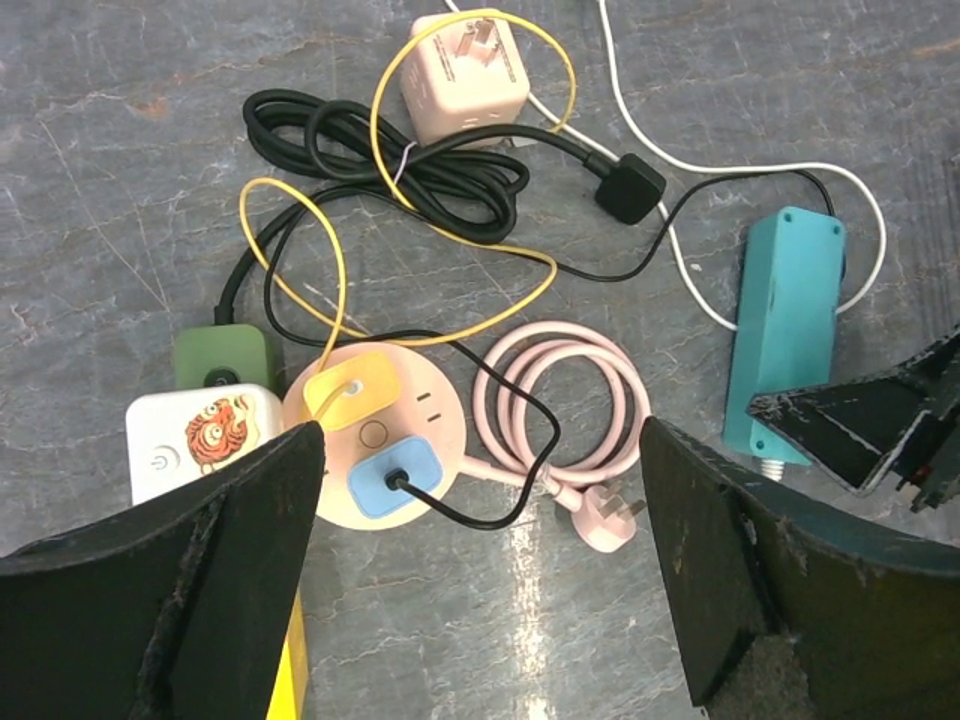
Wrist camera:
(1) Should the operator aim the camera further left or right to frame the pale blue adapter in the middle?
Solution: right
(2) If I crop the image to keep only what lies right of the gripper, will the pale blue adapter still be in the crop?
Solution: yes
